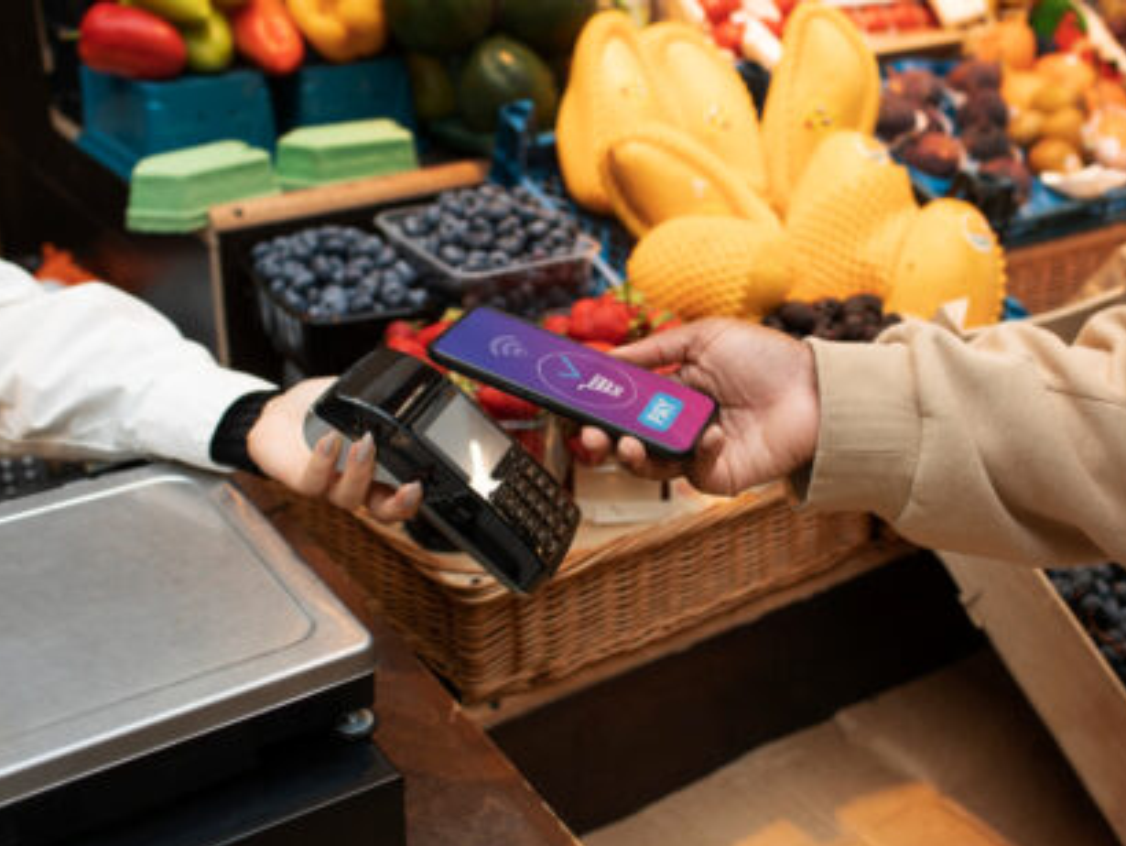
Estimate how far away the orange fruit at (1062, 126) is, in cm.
251.2
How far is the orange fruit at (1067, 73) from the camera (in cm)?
264.7
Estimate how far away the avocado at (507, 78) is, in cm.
223.4
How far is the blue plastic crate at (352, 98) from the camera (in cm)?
229.7
